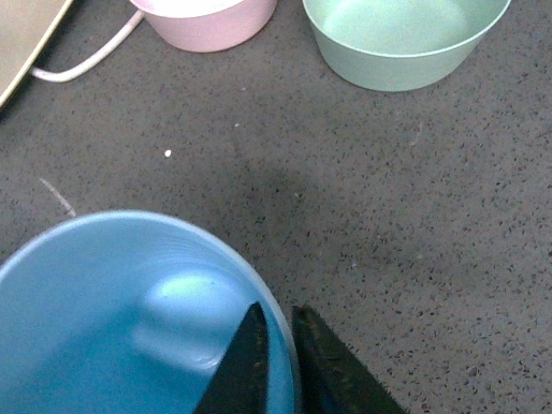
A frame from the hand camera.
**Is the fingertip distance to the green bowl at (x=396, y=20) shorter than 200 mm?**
No

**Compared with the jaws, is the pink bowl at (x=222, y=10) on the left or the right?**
Left

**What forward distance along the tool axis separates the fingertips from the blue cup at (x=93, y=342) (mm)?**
24 mm

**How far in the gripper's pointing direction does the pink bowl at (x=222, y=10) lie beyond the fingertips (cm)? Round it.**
21 cm

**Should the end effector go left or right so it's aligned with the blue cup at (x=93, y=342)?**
Left

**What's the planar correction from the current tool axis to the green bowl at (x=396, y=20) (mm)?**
Right: 104 mm, then up: 42 mm

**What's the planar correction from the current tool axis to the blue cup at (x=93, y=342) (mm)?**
Left: 52 mm, then down: 35 mm

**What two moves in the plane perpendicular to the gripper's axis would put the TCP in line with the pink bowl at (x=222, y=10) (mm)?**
Left: 13 mm, then up: 50 mm

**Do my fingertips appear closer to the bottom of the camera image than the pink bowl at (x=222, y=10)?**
Yes

